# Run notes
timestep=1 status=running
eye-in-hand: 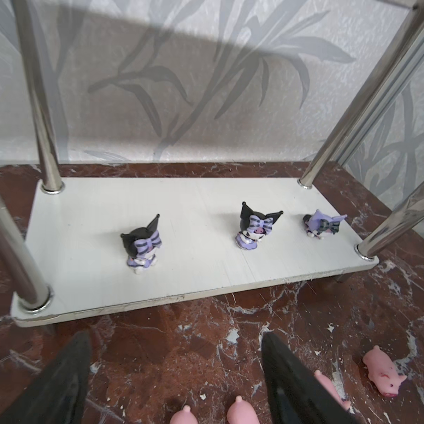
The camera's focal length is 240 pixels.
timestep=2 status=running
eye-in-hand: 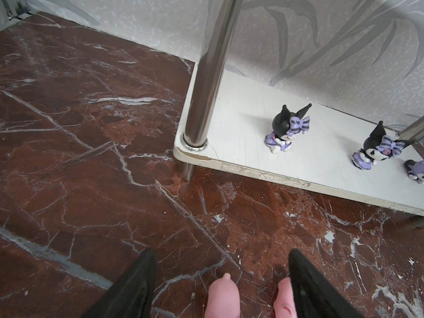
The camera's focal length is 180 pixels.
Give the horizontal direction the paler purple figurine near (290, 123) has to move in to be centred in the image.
left
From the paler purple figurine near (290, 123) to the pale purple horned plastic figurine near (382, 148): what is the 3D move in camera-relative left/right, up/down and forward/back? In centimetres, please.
right 13.9; down 2.4; forward 4.2
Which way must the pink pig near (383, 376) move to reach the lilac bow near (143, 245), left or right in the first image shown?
left
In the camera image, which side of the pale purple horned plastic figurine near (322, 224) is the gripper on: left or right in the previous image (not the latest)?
left
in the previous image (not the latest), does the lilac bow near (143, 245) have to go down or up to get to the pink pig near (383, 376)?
down
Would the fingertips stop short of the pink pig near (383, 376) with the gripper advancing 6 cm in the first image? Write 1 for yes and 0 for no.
1
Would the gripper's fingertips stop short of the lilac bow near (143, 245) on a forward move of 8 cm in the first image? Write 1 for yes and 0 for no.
1
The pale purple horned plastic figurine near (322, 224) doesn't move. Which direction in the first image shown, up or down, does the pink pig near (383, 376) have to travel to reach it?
up
